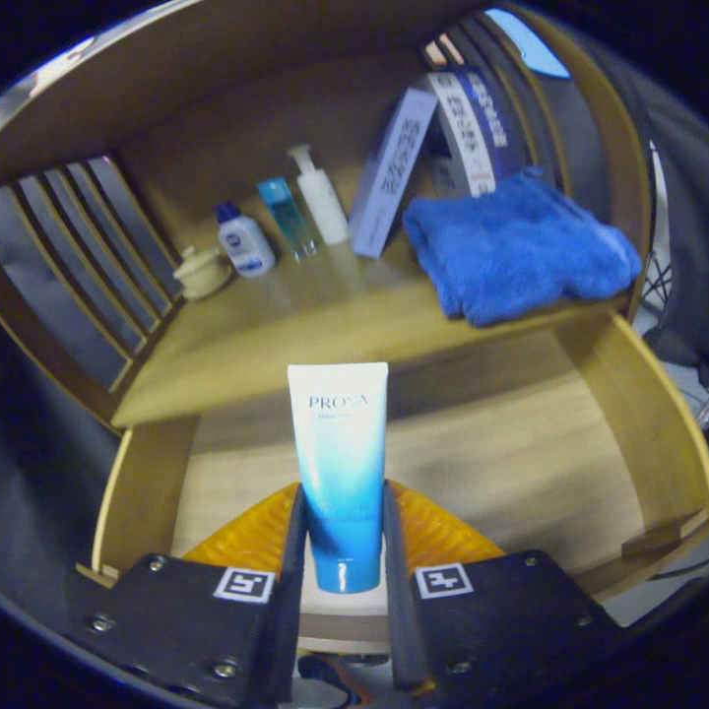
Question: What distance is the cream jar from the camera at? Give it in mm.
Answer: 442 mm

Question: Any idea how wide the white-to-blue tube is? Give it in mm.
Answer: 34 mm

Question: From where the camera stands, is the small white bottle at [244, 241] or the folded blue towel closer?
Answer: the folded blue towel

Question: Which one's further back, the pulled-open wooden drawer or the white-to-blue tube?
Answer: the pulled-open wooden drawer

